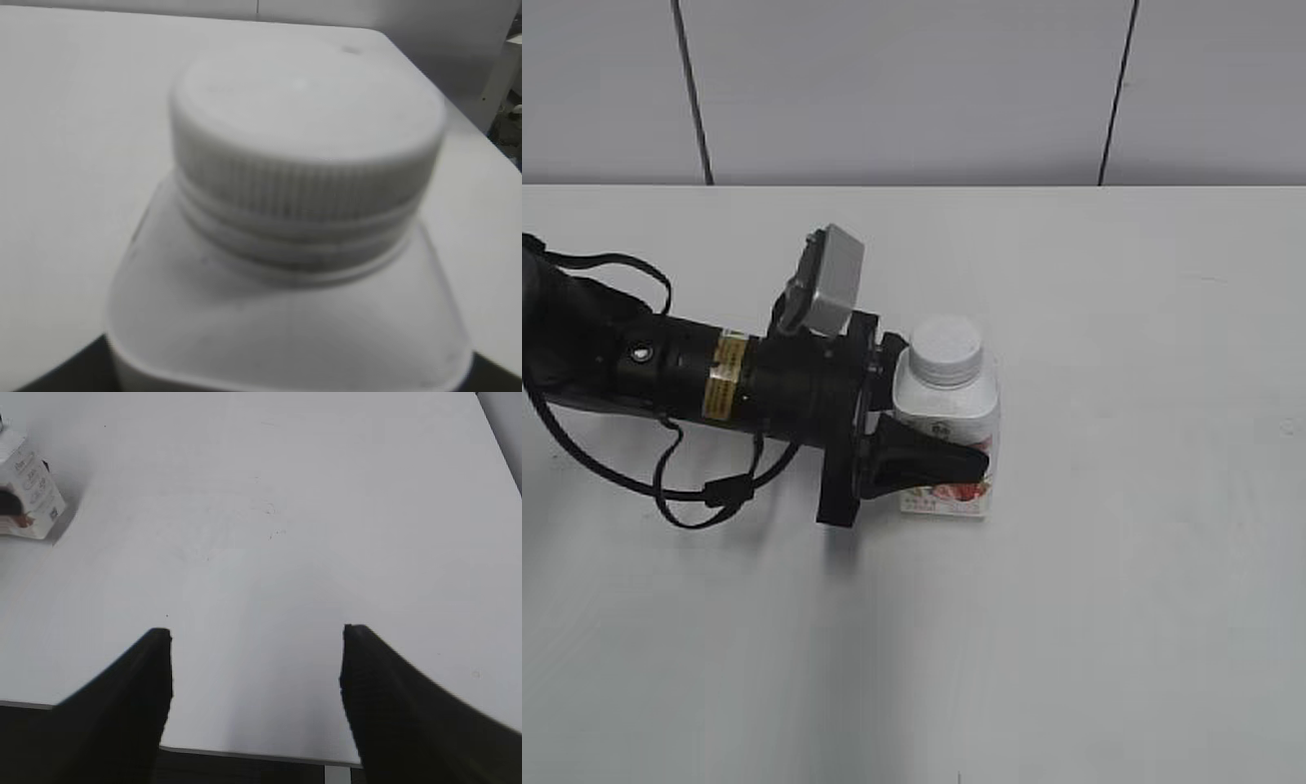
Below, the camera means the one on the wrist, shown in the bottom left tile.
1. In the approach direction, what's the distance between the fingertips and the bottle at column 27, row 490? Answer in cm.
About 28.0 centimeters.
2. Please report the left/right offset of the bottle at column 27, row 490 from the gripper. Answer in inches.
Left by 8.3 inches.
